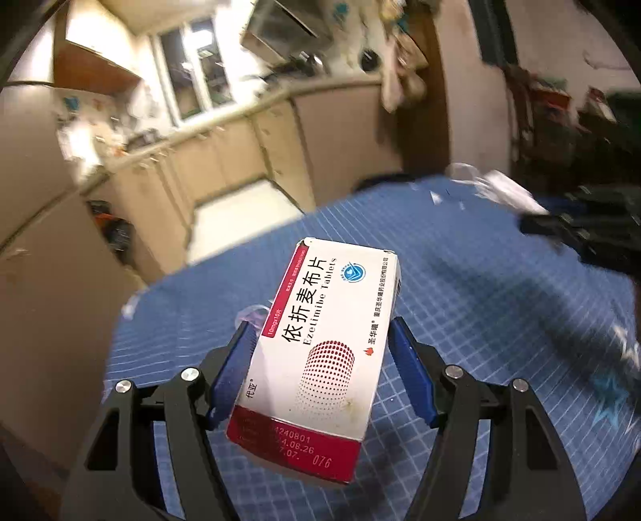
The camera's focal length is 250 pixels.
Quick one: depth of pixel <355, 410>? Report lengths in centimeters. ~8.6 centimetres.
Report the depth value at pixel <216, 453>. Report lengths in centimeters. ~14.6 centimetres.
Which of pixel <384, 219> or pixel <450, 150> is the shorter distance from the camera? Pixel <384, 219>.
Looking at this photo, what's the depth of pixel <378, 454>? Report lengths in centimeters. ~13.4 centimetres.
Which is closer: pixel <474, 367>, pixel <493, 112>? Pixel <474, 367>.
How long would a straight line from pixel <355, 410> to pixel <493, 112> be? Report lengths in centimeters. ~157.4 centimetres.
How distant is pixel <378, 454> from pixel <384, 219>? Report lengths in centimeters. ~31.5 centimetres.
